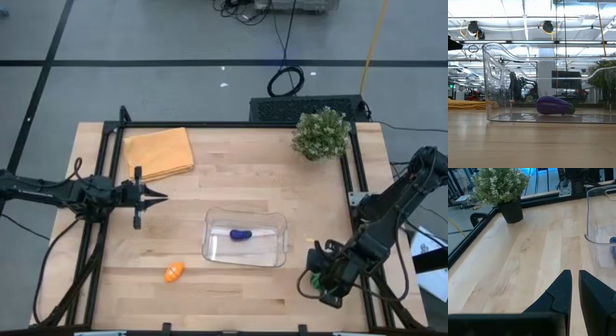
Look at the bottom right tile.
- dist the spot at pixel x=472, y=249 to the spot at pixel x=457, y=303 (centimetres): 21.2
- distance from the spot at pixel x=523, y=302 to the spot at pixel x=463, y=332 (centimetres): 29.5
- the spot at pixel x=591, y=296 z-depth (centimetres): 7.5
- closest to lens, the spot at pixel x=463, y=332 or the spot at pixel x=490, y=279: spot at pixel x=463, y=332
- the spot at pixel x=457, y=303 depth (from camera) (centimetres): 37.4
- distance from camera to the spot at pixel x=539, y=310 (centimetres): 6.1
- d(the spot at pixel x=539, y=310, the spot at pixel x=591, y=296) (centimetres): 2.7
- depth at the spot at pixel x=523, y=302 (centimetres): 32.5
